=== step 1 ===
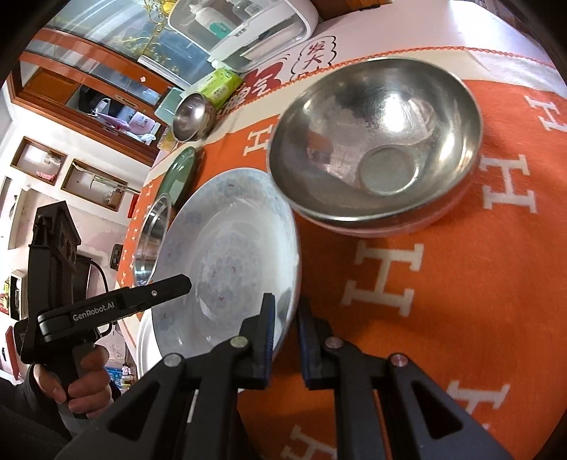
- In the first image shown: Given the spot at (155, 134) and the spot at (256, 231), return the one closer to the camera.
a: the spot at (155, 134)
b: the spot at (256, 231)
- b
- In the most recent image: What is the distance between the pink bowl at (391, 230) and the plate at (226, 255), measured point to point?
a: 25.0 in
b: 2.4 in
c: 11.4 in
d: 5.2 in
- d
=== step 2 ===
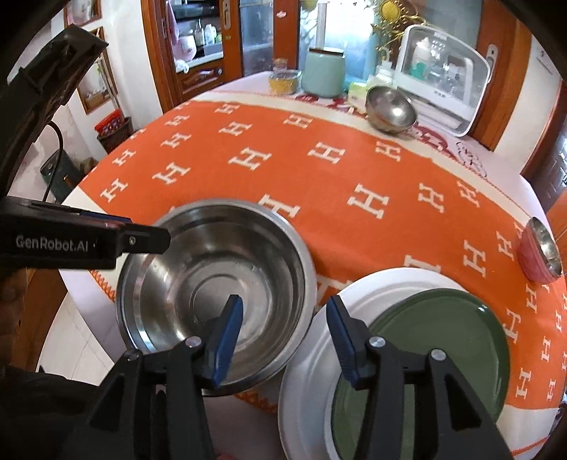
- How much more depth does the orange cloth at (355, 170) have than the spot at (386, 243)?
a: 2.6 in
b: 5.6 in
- a
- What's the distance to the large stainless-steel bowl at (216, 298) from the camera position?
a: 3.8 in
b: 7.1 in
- b
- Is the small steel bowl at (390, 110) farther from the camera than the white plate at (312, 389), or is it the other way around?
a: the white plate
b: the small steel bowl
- b
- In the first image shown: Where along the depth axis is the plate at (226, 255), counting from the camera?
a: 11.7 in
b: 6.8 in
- b
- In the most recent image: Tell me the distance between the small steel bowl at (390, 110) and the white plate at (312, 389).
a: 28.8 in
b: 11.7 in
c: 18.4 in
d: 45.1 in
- c
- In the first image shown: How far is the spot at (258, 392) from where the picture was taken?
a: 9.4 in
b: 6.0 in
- b
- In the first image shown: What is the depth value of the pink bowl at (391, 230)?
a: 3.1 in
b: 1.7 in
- a
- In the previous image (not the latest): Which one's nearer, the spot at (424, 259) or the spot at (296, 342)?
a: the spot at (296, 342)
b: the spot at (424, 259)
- b
